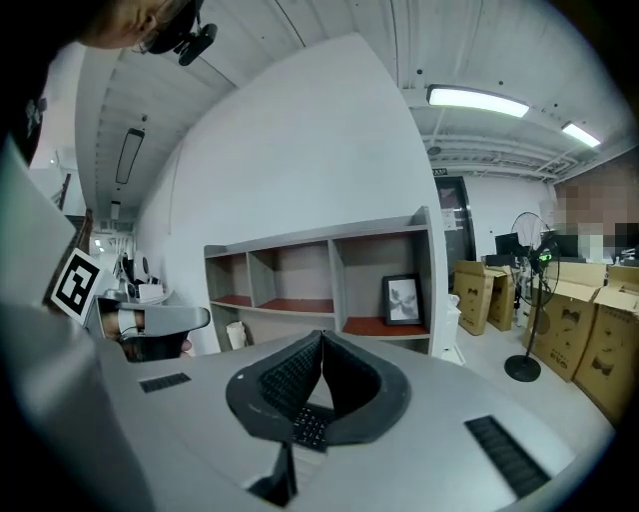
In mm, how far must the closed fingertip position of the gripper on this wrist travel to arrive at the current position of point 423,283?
404

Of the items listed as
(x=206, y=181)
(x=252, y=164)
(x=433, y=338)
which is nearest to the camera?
(x=433, y=338)

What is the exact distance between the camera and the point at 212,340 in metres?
0.831

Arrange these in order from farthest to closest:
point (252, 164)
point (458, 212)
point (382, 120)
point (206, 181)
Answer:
point (458, 212), point (206, 181), point (252, 164), point (382, 120)

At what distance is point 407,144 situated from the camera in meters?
0.426

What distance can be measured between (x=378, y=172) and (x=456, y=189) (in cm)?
340.8

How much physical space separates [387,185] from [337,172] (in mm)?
187

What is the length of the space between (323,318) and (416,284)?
1.135 feet

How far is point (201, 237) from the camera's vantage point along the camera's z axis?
0.823 m

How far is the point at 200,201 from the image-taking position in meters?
0.841

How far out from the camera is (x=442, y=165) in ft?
7.006

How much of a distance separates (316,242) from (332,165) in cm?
32.0

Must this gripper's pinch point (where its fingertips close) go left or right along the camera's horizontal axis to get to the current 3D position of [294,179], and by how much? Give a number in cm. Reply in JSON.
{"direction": "left", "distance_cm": 10.7}

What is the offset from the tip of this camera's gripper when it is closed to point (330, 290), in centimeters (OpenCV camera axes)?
(4.1, 7.1, 43.4)

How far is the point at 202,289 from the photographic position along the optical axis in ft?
2.727

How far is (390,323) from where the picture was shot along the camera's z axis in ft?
1.338

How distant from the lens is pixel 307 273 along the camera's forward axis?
572 millimetres

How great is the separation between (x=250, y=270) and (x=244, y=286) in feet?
0.787

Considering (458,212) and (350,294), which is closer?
(350,294)

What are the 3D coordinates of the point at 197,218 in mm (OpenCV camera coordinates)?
(-855, -261, 849)

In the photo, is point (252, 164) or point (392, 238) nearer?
point (392, 238)

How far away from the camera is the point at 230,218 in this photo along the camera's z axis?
716mm

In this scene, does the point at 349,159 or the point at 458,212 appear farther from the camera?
the point at 458,212

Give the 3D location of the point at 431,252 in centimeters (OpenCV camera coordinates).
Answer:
(26.2, -0.9, 31.3)

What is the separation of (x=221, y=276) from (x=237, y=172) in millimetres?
566

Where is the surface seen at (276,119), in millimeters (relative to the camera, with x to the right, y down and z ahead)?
(-242, -727, 620)

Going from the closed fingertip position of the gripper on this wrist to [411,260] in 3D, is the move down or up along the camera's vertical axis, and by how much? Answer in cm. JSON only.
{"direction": "up", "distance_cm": 4.0}
